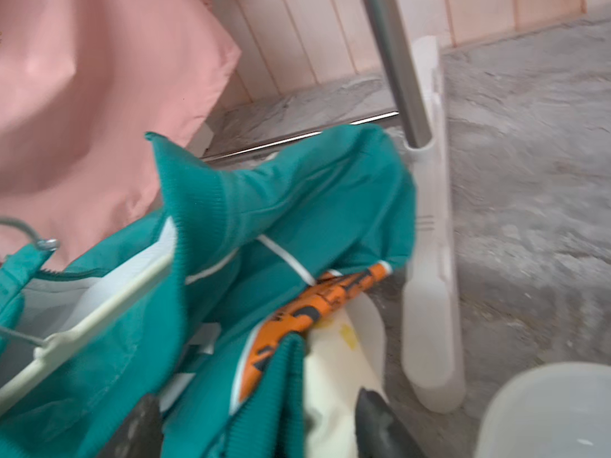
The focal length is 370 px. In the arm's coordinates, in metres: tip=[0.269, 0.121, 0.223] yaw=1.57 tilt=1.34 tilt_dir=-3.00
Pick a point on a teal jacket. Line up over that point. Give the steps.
Teal jacket: pixel (323, 204)
Where the gripper would land: below the image
Offset right in the image ≈ 0.009 m
Offset up in the image ≈ 0.115 m
Image right, in the arm's axes = (cos(yaw), sin(yaw)) = (cos(1.57), sin(1.57)) = (0.001, 1.000)
Image up, in the arm's axes = (-sin(yaw), cos(yaw)) = (-1.000, 0.001)
Move = offset right × image right + offset up × image up = 0.009 × (0.001, 1.000) + 0.115 × (-1.000, 0.001) = (-0.115, 0.009) m
New position = tip + move = (0.269, 0.121) + (-0.115, 0.009) = (0.154, 0.130) m
Length of the move = √((-0.115)² + 0.009²) = 0.115 m
Already lined up (within 0.02 m)? 0.115 ≥ 0.02, so no
